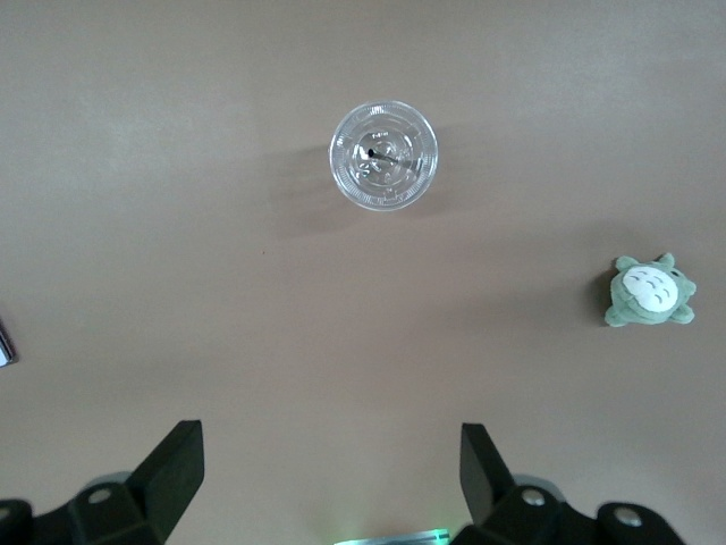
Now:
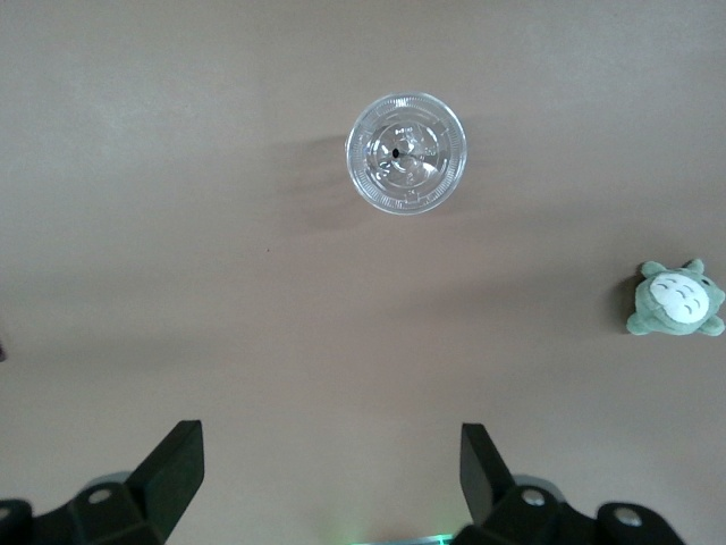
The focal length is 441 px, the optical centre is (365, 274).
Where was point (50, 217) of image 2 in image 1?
[62, 226]
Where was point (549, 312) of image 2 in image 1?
[531, 307]
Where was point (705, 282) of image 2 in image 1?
[674, 273]
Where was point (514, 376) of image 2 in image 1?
[500, 369]
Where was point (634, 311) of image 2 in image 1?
[611, 304]
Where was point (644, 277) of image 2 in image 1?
[618, 271]
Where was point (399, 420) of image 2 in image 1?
[392, 415]
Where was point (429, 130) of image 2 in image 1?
[404, 134]
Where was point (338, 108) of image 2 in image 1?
[326, 120]
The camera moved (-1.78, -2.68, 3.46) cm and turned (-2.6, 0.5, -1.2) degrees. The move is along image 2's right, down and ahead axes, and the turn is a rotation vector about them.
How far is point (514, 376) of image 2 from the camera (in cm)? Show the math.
Same point in image 1: (500, 369)
Lens distortion: small
With the camera's turn undone = (500, 369) rotated by (2.6, -0.5, 1.2) degrees = (493, 351)
Parallax in y = 351 - 376 = -25 px
Pixels from centre = 351 - 274 = 77 px
Depth = (focal length * move down - pixels from centre * move ahead) / parallax = (441 * (-2.68) - 77 * 3.46) / (-25) = (-1181.88 - 266.42) / (-25) = -1448.3 / (-25) = 57.9 cm
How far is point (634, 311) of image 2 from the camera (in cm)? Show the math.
Same point in image 1: (611, 304)
Lens distortion: small
With the camera's turn undone = (611, 304) rotated by (2.6, -0.5, 1.2) degrees = (605, 289)
Parallax in x = 605 - 634 = -29 px
Pixels from centre = 605 - 365 = 240 px
Depth = (focal length * move right - pixels from centre * move ahead) / parallax = (441 * (-1.78) - 240 * 3.46) / (-29) = (-784.98 - 830.4) / (-29) = -1615.38 / (-29) = 55.7 cm
